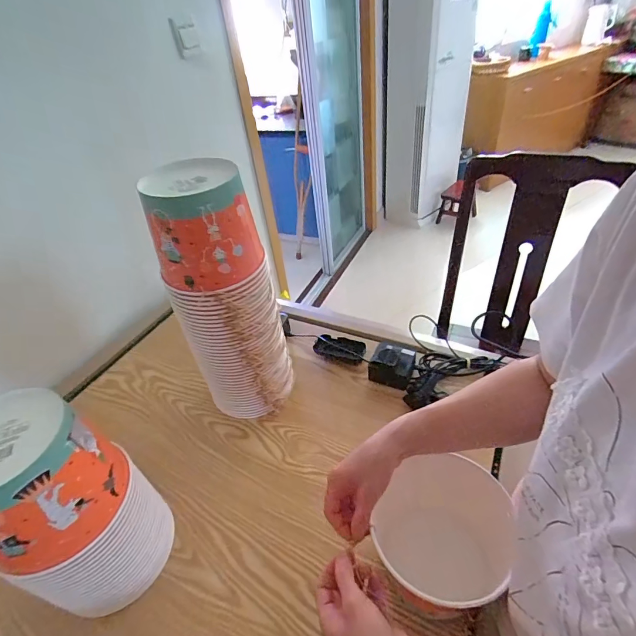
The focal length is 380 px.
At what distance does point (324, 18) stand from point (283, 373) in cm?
174.9

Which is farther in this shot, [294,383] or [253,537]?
[294,383]

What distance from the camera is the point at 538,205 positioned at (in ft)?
3.564

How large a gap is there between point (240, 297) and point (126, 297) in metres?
0.406

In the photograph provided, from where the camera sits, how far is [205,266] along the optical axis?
0.498m

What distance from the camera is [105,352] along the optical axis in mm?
841

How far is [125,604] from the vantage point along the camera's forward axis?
19.71 inches

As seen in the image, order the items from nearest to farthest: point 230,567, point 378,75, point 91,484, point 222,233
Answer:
point 91,484 < point 222,233 < point 230,567 < point 378,75

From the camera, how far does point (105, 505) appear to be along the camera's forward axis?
1.402 ft

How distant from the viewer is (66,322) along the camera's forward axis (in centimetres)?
75.5

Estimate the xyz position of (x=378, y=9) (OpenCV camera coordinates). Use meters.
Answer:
(0.321, -1.633, 1.994)

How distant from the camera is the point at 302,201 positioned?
239.9 cm

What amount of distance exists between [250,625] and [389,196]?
8.638ft

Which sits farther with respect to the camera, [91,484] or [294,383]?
[294,383]

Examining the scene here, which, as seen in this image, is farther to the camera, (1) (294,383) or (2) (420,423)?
(1) (294,383)

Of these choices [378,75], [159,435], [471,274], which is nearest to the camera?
[159,435]

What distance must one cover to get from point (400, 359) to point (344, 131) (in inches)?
69.74

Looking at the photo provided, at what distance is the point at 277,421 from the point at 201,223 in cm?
39.5

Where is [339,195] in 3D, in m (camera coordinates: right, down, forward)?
(0.133, -0.764, 2.346)

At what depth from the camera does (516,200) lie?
1.094 metres

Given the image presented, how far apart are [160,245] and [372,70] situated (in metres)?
2.112

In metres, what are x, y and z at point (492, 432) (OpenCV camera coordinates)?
(0.201, 0.132, 0.433)

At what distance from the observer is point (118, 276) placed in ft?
2.537
